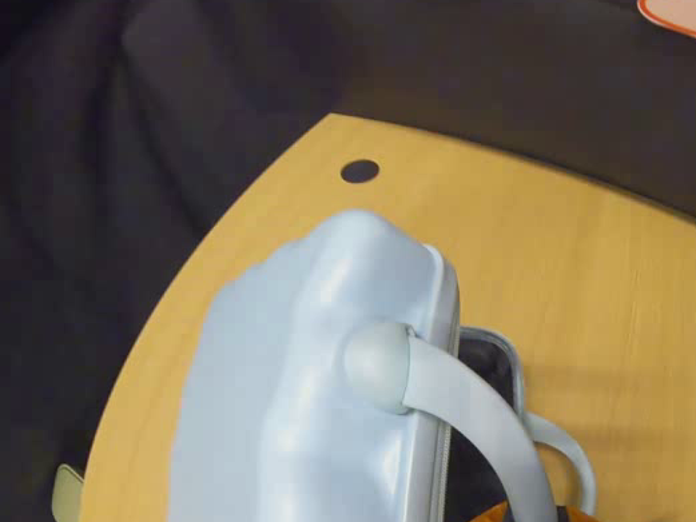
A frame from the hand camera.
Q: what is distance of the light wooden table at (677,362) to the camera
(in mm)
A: 373 millimetres from the camera.
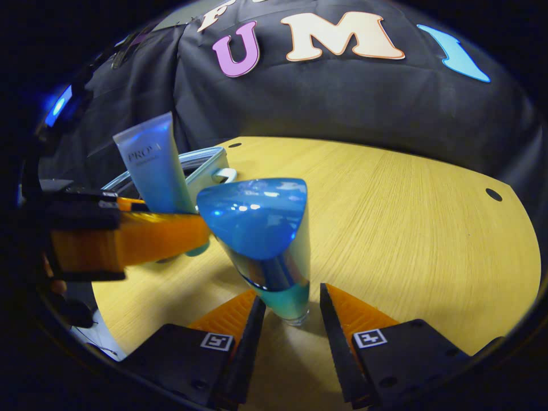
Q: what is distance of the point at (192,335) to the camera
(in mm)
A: 63 millimetres from the camera.
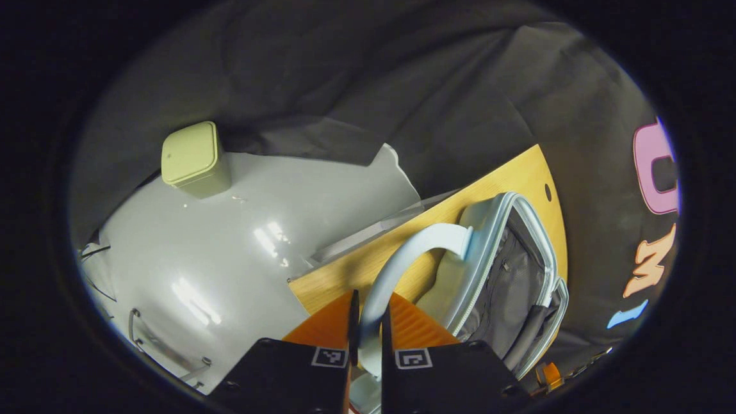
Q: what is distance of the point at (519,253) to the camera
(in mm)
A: 209 millimetres from the camera.
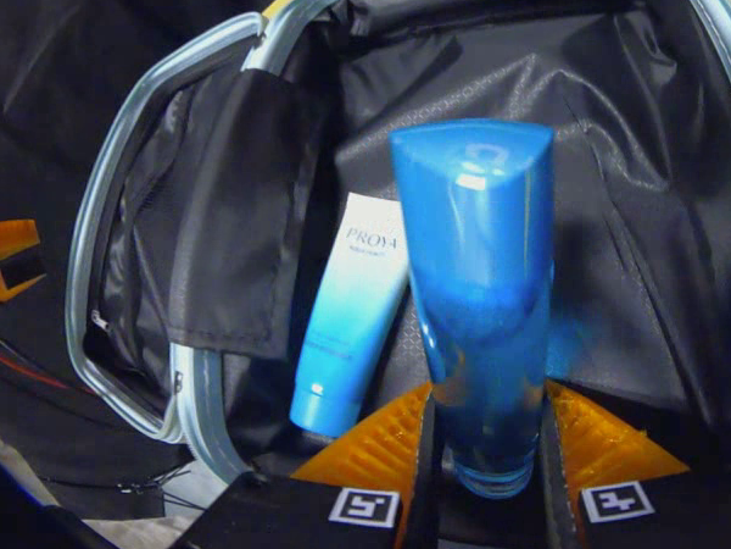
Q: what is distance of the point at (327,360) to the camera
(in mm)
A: 185 millimetres from the camera.
